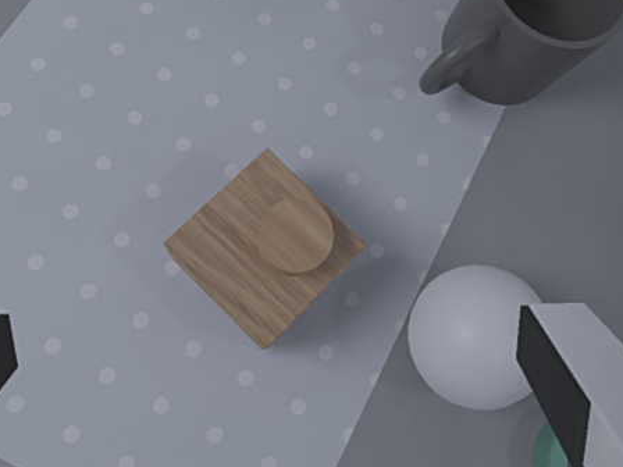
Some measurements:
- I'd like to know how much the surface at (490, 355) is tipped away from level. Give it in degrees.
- 22 deg
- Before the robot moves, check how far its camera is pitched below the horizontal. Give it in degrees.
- 77 deg
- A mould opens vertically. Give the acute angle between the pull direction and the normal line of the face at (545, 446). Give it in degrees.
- 89 deg
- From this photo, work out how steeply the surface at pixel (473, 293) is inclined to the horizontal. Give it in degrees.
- 38 deg
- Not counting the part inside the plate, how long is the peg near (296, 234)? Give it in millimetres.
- 16 millimeters
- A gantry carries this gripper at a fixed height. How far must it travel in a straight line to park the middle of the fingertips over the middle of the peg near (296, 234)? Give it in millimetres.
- 51 millimeters
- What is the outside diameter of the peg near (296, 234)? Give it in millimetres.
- 32 millimeters
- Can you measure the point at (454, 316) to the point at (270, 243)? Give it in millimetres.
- 86 millimeters
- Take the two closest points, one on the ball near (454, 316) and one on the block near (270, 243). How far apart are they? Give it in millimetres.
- 36 millimeters
